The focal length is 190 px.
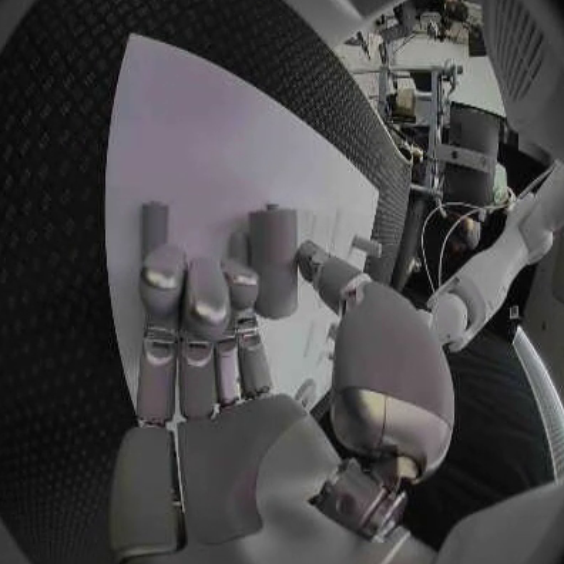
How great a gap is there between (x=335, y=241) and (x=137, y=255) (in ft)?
0.678

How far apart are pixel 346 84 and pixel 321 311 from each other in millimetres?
238

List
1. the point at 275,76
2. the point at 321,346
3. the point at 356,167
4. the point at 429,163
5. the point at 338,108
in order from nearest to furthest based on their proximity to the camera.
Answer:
the point at 275,76, the point at 338,108, the point at 356,167, the point at 321,346, the point at 429,163

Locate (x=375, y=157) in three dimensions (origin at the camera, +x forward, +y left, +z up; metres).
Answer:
(0.274, -0.156, 0.166)

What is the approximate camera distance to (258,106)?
0.369 ft

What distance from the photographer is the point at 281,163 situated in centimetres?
14.1

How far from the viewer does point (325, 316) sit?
271mm

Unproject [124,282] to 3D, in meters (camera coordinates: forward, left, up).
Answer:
(0.084, 0.087, 0.000)

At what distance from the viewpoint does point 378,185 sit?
1.008 feet

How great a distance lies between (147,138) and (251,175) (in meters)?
0.071

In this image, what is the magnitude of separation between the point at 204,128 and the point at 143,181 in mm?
43

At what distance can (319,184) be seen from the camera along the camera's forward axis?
0.596ft

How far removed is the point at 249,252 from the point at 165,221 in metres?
0.068

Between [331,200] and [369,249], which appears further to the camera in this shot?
[369,249]

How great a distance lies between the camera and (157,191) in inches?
3.37

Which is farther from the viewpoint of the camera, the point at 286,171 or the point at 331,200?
the point at 331,200

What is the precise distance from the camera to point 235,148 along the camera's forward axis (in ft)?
0.366

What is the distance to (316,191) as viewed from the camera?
0.181 metres

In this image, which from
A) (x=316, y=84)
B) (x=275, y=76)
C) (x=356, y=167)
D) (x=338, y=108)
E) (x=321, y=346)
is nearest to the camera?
(x=275, y=76)

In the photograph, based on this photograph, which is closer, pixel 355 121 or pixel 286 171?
pixel 286 171

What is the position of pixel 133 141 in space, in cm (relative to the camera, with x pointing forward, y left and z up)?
(6.8, 7.4, 5.7)

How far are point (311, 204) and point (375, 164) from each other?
0.192 metres

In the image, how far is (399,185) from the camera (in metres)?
0.414
